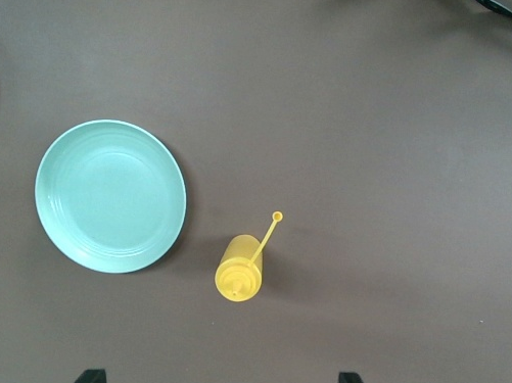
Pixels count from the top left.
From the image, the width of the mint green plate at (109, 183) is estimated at 19.6 centimeters.
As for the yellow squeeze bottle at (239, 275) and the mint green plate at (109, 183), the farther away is the mint green plate.
